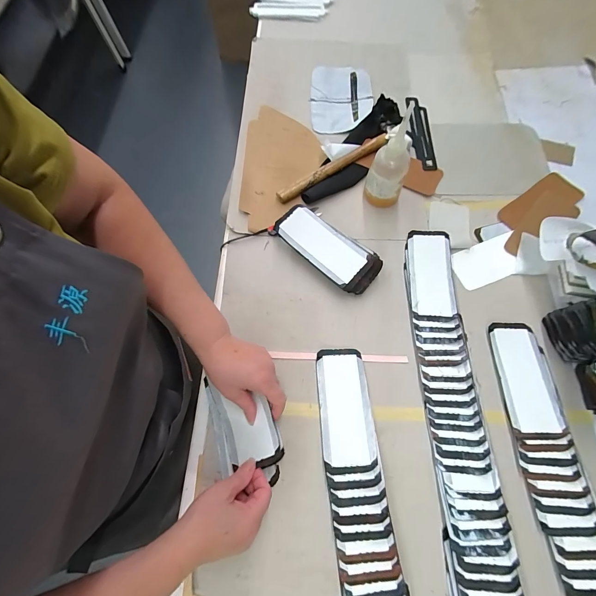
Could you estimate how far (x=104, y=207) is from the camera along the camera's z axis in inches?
12.55

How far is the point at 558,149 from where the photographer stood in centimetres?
62.8

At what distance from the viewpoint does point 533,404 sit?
1.418 ft

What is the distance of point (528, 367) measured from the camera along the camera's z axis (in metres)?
0.456

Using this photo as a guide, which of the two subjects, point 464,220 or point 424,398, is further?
point 464,220

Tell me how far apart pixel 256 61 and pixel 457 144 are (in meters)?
0.503

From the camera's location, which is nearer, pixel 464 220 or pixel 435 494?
pixel 435 494

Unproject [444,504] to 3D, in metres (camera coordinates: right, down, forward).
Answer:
(0.187, 0.264, 0.391)

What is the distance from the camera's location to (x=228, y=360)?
0.372 meters

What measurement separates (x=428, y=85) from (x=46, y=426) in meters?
1.025

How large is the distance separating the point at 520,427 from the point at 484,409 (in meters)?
0.046

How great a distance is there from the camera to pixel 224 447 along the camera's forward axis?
0.422 metres

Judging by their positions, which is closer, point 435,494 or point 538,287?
point 435,494

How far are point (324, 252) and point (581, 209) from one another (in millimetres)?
506

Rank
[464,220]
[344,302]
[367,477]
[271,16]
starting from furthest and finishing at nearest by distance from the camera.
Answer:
[271,16] > [464,220] > [344,302] > [367,477]

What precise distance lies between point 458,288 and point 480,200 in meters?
0.199

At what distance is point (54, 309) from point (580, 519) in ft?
1.967

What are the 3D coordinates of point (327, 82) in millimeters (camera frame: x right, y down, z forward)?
(66, -474, 674)

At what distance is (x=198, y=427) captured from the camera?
43.6cm

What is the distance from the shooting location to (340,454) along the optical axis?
1.345 feet

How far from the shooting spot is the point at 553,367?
0.466 meters

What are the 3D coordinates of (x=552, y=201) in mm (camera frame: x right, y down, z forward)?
(477, -181, 572)

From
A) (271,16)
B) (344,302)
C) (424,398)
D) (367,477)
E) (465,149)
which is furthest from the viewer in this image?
(271,16)
